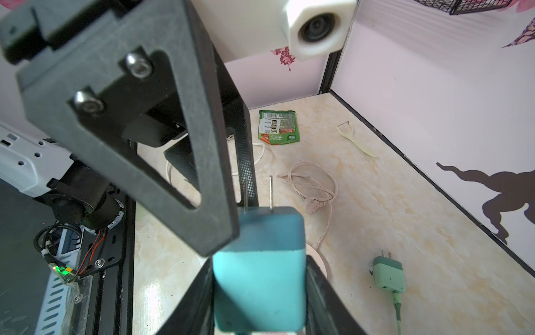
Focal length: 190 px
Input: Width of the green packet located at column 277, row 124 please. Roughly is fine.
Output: 0.12m.
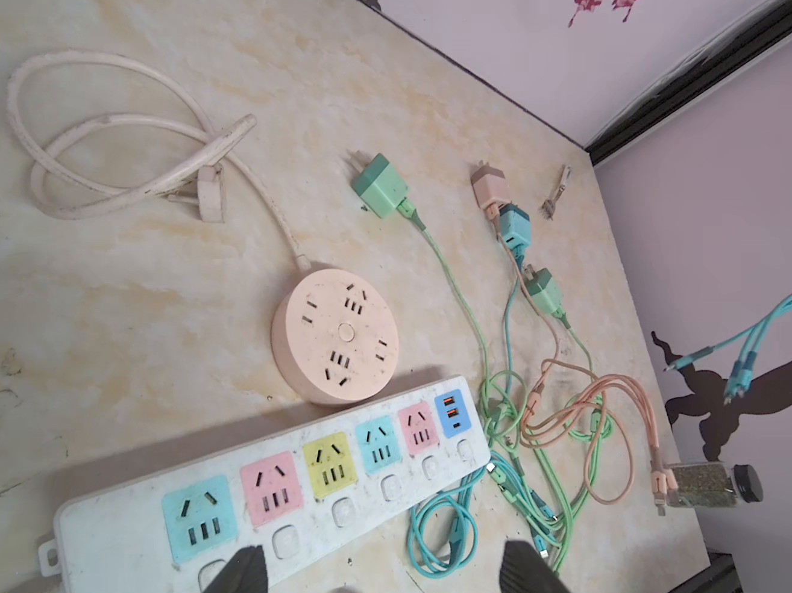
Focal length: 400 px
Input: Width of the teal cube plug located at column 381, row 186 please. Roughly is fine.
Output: 0.05m.
